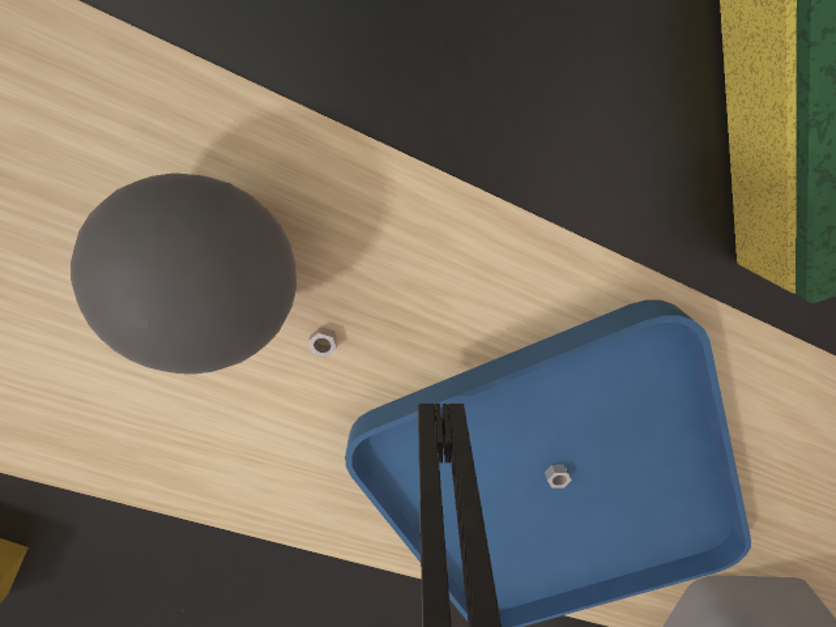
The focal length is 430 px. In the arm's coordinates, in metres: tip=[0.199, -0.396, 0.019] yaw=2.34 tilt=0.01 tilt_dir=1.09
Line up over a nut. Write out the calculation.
Nut: at (319, 348)
Spot straight below the gripper: (437, 375)
Gap right in the picture ≈ -0.047 m
Gap up in the picture ≈ 0.016 m
Picture right, in the arm's axes = (cos(yaw), sin(yaw)) = (cos(2.34), sin(2.34)) = (-0.696, 0.718)
Picture up, in the arm's axes = (-sin(yaw), cos(yaw)) = (-0.718, -0.696)
Move = gap right * picture right + gap up * picture up = -0.047 * (-0.696, 0.718) + 0.016 * (-0.718, -0.696) = (0.021, -0.045) m
Goal = tip + move = (0.199, -0.396) + (0.021, -0.045) = (0.220, -0.441) m
Length of the move = sqrt(0.021^2 + (-0.045)^2) = 0.050 m
Lined up before the move (within 0.02 m)? 0.050 >= 0.02, so no
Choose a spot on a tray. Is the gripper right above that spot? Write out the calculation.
Tray: at (613, 452)
Spot straight below the gripper: (437, 375)
Gap right in the picture ≈ 0.081 m
Gap up in the picture ≈ -0.042 m
Picture right, in the arm's axes = (cos(yaw), sin(yaw)) = (cos(2.34), sin(2.34)) = (-0.696, 0.718)
Picture up, in the arm's axes = (-sin(yaw), cos(yaw)) = (-0.718, -0.696)
Move = gap right * picture right + gap up * picture up = 0.081 * (-0.696, 0.718) + (-0.042) * (-0.718, -0.696) = (-0.026, 0.087) m
Goal = tip + move = (0.199, -0.396) + (-0.026, 0.087) = (0.173, -0.309) m
Length of the move = sqrt((-0.026)^2 + 0.087^2) = 0.091 m
Lined up (within 0.02 m)? 0.091 >= 0.02, so no
